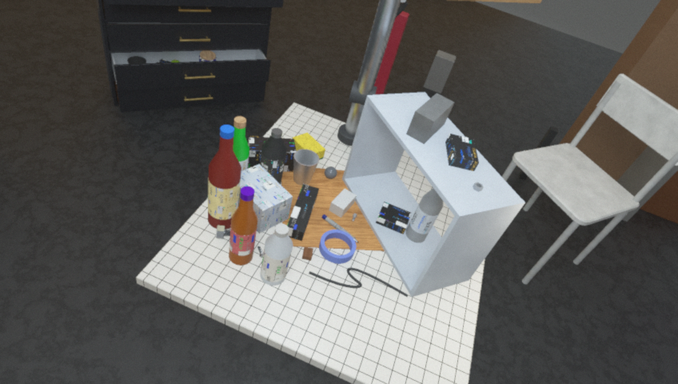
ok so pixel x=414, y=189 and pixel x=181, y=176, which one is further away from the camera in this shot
pixel x=181, y=176
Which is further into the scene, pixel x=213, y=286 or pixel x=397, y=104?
pixel x=397, y=104
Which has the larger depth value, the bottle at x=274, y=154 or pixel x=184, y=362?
pixel x=184, y=362
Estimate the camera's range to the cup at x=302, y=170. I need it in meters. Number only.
1.29
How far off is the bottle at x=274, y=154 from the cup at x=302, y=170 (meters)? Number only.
0.11
